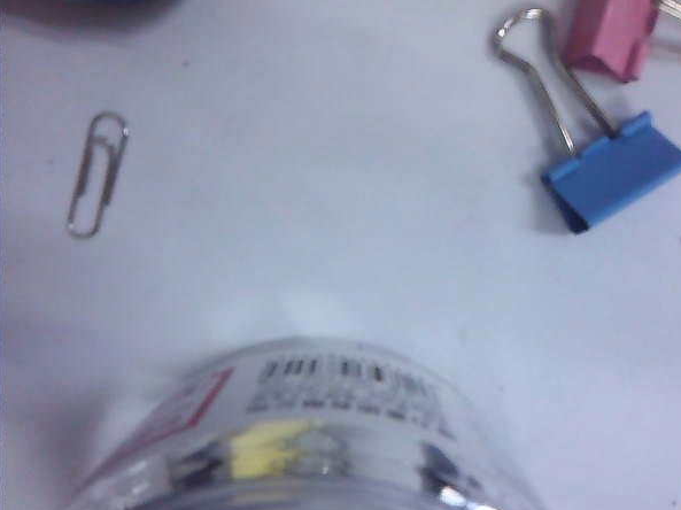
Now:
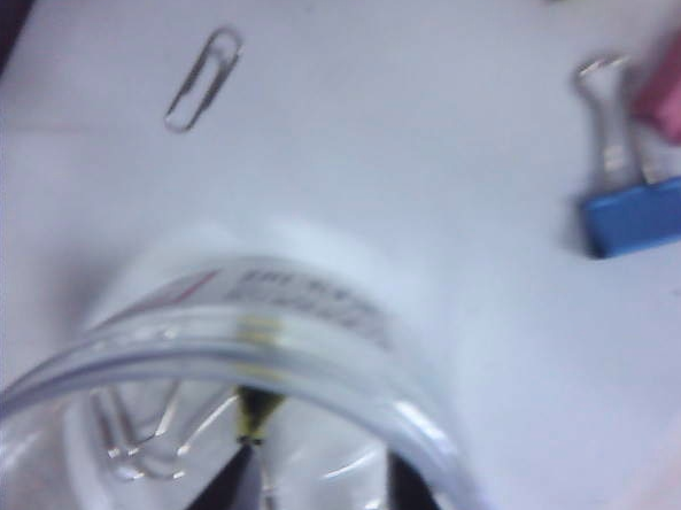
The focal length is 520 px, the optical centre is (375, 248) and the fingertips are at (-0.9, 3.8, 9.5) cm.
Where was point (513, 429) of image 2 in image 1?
[558, 447]
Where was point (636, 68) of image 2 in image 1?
[554, 15]
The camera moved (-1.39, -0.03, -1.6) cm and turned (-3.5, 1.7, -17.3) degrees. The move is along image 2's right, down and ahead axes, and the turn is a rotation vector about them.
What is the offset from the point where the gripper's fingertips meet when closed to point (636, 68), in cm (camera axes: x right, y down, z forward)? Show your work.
Match in image 1: (554, 15)
Lens distortion: small
With the camera's turn undone = (554, 15) rotated by (3.5, -1.7, 17.3) degrees = (608, 43)
Disparity in x = 608 − 636 = -28 px
Pixels from centre = 608 − 375 = 233 px
Depth = (focal length × move right − pixels from centre × move ahead) / disparity = (520 × (-1.39) − 233 × (-1.6)) / (-28) = (-722.8 − (-372.8)) / (-28) = -350 / (-28) = 12.5 cm
Right of the camera = (x − centre x) × depth / focal length = (636 − 375) × 12.5 / 520 = 6.3 cm
Down from the camera = (y − centre y) × depth / focal length = (68 − 248) × 12.5 / 520 = -4.3 cm
Offset = (right, down, depth) − fingertips = (6.3, -4.3, 12.5) − (-0.9, 3.8, 9.5) = (7.2, -8.1, 3.0) cm
Between the fingers? no
